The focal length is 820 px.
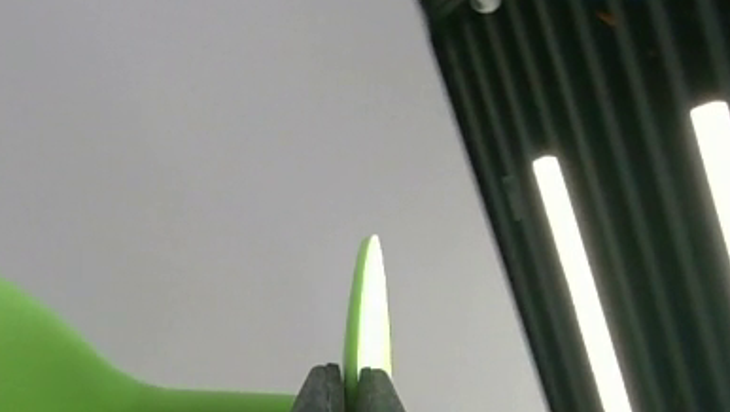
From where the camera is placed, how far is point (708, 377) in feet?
7.553

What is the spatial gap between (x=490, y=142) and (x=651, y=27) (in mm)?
824

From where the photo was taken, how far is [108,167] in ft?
2.744

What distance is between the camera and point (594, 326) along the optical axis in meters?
2.657

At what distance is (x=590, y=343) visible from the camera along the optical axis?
2.675m

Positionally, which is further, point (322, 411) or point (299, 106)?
point (299, 106)

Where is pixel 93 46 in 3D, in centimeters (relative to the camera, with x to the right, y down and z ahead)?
(-27.7, -16.1, 85.0)

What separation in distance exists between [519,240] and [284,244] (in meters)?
2.140

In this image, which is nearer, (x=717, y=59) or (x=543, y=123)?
(x=717, y=59)

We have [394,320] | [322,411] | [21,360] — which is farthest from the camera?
[394,320]

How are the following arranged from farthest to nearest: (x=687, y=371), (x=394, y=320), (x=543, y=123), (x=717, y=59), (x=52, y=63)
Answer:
1. (x=543, y=123)
2. (x=687, y=371)
3. (x=717, y=59)
4. (x=394, y=320)
5. (x=52, y=63)

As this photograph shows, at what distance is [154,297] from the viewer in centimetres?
83.1

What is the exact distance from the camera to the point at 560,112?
256.3 centimetres

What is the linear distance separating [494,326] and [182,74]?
44.9 cm

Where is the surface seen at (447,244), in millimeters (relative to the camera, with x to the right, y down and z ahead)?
(95, 46, 948)

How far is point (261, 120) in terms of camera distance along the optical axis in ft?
2.945

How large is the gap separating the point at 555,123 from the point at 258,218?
1883mm

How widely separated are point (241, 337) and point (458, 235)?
0.918 feet

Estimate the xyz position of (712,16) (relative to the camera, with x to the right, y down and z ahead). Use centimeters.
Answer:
(81.8, -44.4, 196.8)

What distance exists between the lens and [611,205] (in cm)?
247.6

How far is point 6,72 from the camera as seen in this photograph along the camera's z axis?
81.9cm

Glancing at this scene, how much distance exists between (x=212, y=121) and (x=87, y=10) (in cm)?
16.6

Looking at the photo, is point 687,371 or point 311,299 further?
point 687,371
